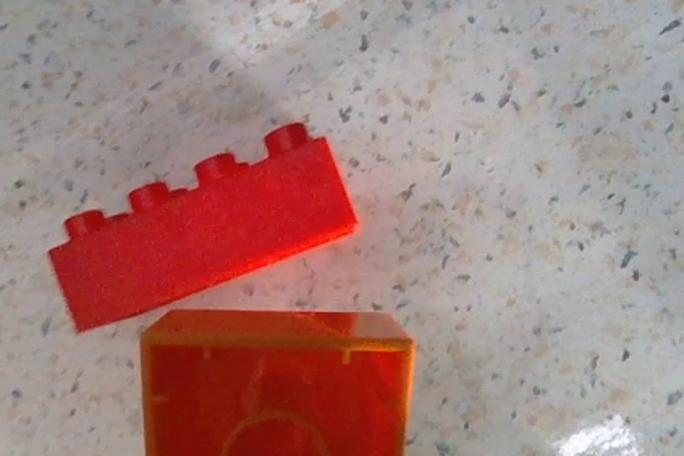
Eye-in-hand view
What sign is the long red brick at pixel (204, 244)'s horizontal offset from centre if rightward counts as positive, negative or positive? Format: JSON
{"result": "negative"}

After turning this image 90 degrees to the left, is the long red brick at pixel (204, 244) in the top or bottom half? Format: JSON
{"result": "bottom"}

